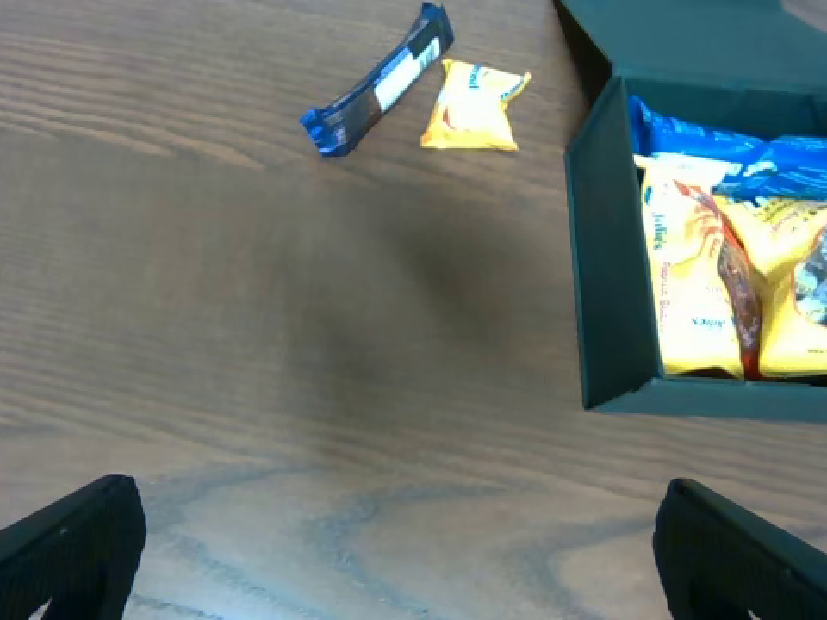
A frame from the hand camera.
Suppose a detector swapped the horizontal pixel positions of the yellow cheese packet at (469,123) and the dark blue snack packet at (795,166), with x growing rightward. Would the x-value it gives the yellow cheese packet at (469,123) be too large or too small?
Too large

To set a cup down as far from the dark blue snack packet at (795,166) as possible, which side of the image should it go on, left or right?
Left

